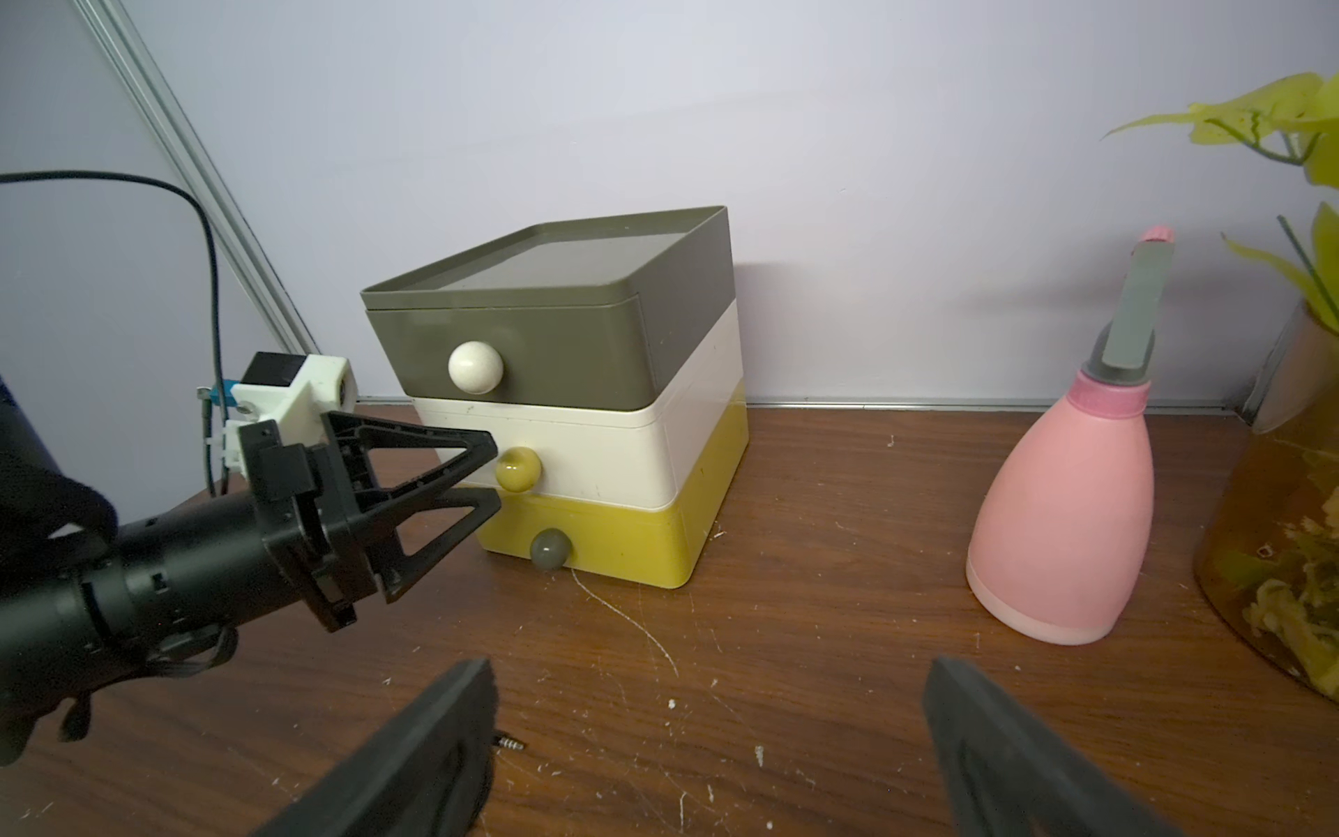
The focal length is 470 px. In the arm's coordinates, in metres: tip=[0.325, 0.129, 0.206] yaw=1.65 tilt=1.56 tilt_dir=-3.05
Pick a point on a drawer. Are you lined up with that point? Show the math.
Drawer: at (564, 326)
Going straight down, the gripper lands: below the image
Error right in the image ≈ -0.070 m
Error up in the image ≈ 0.189 m
Image right, in the arm's axes = (cos(yaw), sin(yaw)) = (cos(1.65), sin(1.65)) = (-0.079, 0.997)
Image up, in the arm's axes = (-sin(yaw), cos(yaw)) = (-0.997, -0.079)
Move = error right * image right + error up * image up = -0.070 * (-0.079, 0.997) + 0.189 * (-0.997, -0.079) = (-0.183, -0.085) m
Goal = tip + move = (0.325, 0.129) + (-0.183, -0.085) = (0.142, 0.044) m
Length of the move = sqrt((-0.183)^2 + (-0.085)^2) = 0.202 m
Lined up (within 0.02 m)? 0.202 >= 0.02, so no
